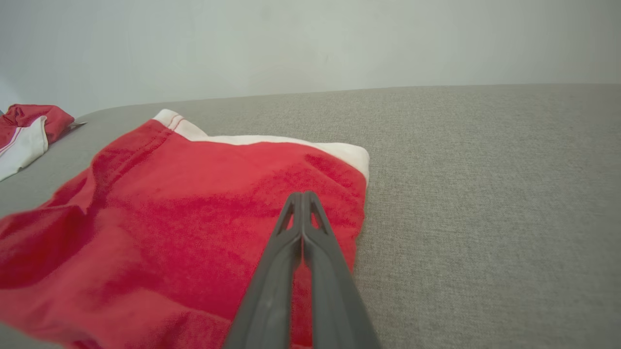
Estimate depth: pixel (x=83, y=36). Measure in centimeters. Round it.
56 cm.
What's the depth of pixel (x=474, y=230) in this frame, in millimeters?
148 mm.
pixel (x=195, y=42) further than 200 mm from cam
Yes.
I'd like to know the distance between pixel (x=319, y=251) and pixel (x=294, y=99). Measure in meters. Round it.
0.31 m.
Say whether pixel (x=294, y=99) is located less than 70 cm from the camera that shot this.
Yes.
